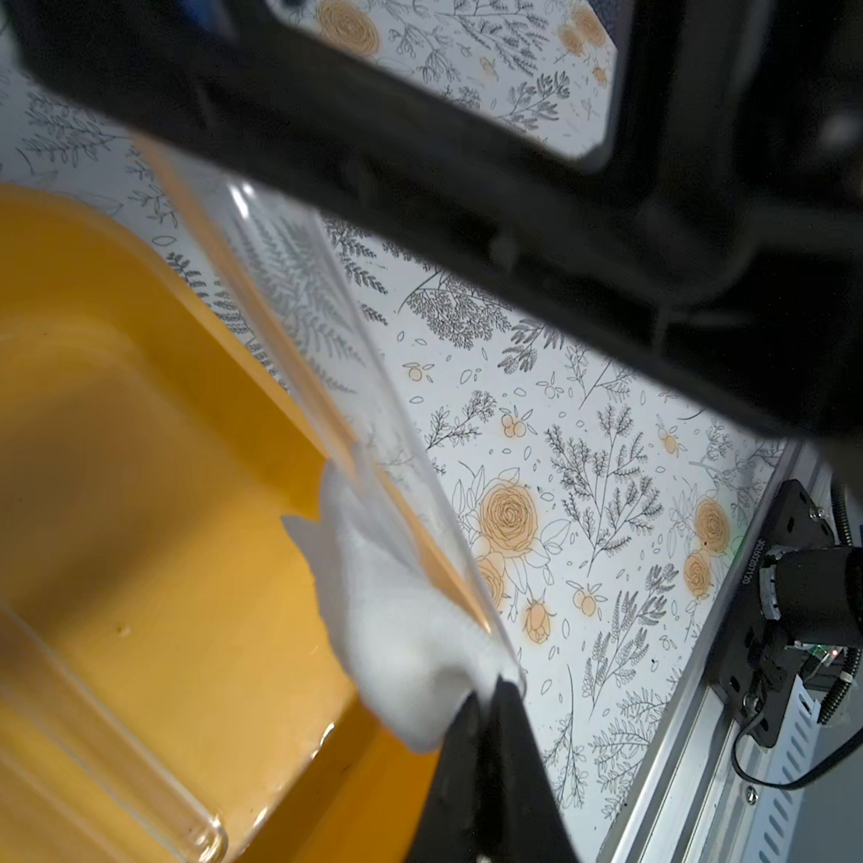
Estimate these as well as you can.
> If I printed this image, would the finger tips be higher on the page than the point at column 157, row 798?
yes
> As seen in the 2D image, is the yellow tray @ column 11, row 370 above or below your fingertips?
above
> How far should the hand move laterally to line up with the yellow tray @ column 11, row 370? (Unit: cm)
17.5 cm to the left
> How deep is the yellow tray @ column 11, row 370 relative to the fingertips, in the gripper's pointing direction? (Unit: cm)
roughly 10.8 cm
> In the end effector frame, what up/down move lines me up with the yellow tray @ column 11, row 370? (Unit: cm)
2.5 cm up
